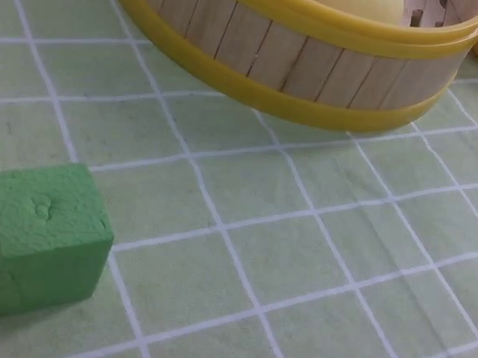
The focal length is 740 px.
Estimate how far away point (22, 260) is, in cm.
22.4
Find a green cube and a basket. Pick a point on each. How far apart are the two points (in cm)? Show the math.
Green cube: at (39, 229), depth ≈ 23.1 cm
Basket: at (333, 70), depth ≈ 35.0 cm
Difference across the image ≈ 11.1 cm
Depth difference = 35.0 - 23.1 = 11.9 cm
Distance = √(difference across the image² + depth difference²) = √(11.1² + 11.9²) = 16.3 cm
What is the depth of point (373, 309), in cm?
30.6
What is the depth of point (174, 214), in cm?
29.9
